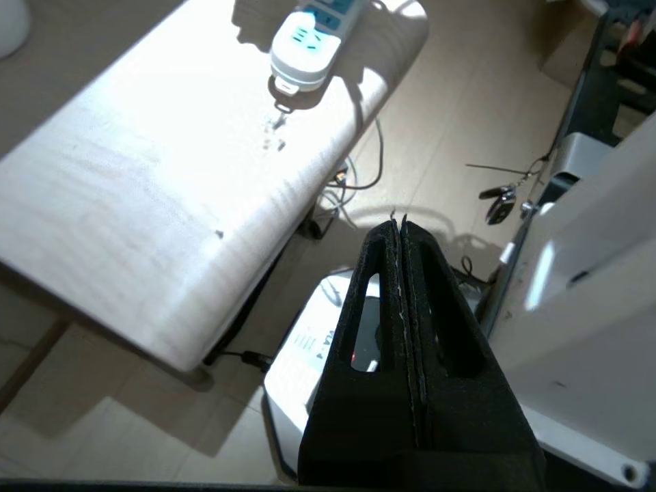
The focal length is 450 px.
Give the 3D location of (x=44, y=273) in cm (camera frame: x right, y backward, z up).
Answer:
(-22.3, -36.8, -2.2)

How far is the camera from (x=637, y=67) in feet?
1.38

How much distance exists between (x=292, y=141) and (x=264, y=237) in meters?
0.11

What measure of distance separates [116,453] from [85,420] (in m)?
0.10

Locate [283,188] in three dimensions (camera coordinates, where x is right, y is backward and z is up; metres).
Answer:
(-0.041, -0.432, 0.055)

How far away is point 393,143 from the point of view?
140.2 cm

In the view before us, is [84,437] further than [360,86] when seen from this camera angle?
Yes

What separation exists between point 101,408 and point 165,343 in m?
0.79

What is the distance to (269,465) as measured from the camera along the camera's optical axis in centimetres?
100.7

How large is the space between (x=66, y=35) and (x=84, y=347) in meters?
0.80

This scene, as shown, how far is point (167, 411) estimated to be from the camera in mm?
1019

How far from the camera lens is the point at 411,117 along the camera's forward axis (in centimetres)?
145.3

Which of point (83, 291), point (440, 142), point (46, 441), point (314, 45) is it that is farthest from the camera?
point (440, 142)

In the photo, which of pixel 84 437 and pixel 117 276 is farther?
pixel 84 437

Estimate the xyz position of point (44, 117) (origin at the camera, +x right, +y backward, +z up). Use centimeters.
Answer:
(-25.5, -42.2, 11.6)

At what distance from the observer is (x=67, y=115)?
16.72 inches

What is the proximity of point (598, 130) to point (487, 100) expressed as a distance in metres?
1.25

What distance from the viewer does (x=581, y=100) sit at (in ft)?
1.37

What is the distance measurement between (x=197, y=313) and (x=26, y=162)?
19.8cm

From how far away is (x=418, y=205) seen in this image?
134.7cm

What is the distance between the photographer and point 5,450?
0.95 meters

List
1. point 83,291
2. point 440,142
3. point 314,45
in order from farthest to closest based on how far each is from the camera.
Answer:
point 440,142 → point 314,45 → point 83,291

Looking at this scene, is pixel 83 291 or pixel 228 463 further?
pixel 228 463
